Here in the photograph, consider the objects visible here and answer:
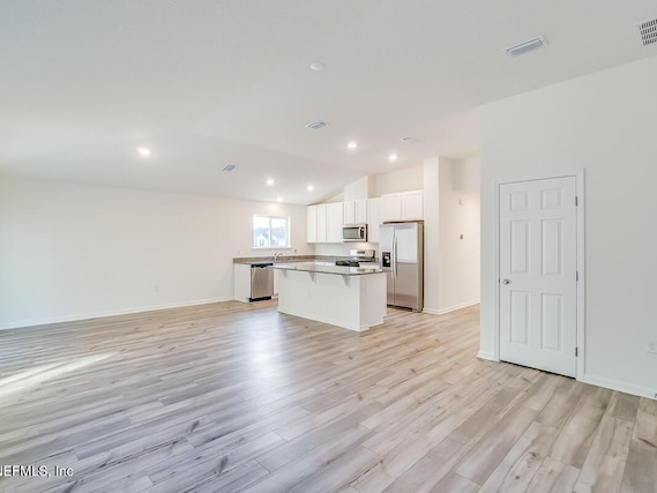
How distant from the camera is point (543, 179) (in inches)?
146

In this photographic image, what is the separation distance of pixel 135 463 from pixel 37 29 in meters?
2.84

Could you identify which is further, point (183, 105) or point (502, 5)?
point (183, 105)

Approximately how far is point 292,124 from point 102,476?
13.4 ft

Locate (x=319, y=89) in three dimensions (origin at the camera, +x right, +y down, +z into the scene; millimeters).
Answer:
(-102, -1651, 3569)

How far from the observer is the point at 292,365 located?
3.81 metres

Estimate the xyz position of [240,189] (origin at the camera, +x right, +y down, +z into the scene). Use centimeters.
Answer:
(-200, -128, 762)

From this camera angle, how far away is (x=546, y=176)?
3676 mm

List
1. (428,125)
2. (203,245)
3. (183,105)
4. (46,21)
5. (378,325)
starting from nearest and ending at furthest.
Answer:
(46,21) → (183,105) → (428,125) → (378,325) → (203,245)

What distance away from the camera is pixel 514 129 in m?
3.88

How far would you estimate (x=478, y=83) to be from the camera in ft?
11.6

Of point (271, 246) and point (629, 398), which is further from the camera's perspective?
point (271, 246)

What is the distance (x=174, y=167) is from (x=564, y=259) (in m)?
5.94

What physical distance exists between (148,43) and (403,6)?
1844 mm

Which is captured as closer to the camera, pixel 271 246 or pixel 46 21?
pixel 46 21

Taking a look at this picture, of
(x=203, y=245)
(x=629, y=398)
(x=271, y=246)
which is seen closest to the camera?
(x=629, y=398)

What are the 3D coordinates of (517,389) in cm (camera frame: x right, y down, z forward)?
(178, 135, 328)

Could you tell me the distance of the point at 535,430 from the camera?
2569mm

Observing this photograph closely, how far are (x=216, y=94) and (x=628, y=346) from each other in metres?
4.68

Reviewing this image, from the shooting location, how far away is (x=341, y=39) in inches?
108

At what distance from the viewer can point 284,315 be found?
6370 mm

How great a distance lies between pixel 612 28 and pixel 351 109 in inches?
93.3

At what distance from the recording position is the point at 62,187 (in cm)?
582
